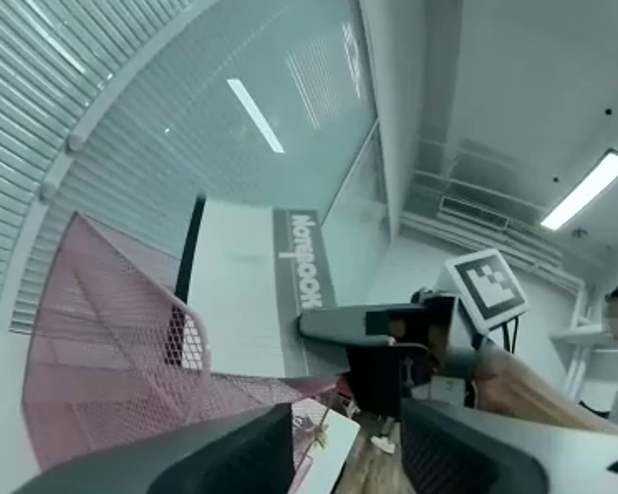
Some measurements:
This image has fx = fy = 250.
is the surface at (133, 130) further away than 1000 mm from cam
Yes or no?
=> no
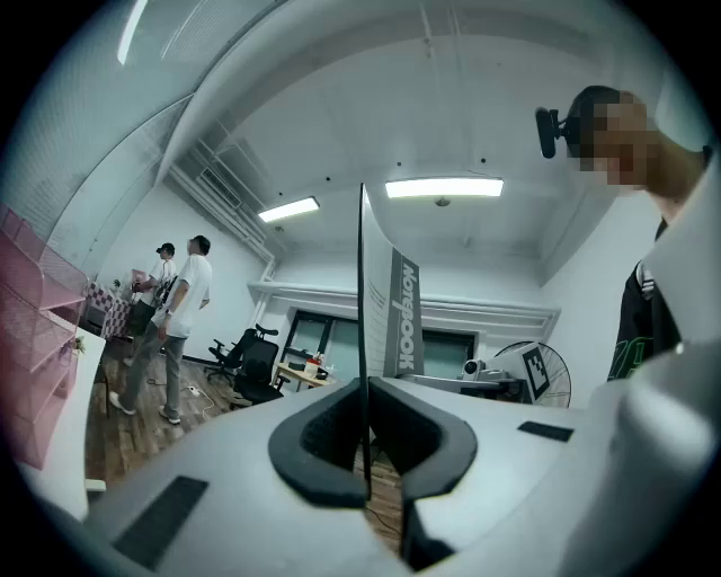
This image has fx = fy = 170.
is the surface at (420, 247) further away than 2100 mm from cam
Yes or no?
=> yes
